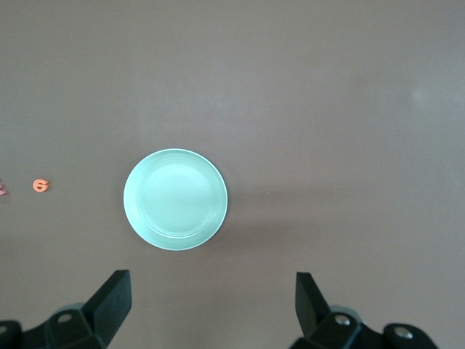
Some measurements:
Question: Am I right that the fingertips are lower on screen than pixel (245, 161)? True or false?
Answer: true

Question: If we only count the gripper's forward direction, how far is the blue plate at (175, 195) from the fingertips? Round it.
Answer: 40 cm

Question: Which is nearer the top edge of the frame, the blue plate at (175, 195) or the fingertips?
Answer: the blue plate at (175, 195)

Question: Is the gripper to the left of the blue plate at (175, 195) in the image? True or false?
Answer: false

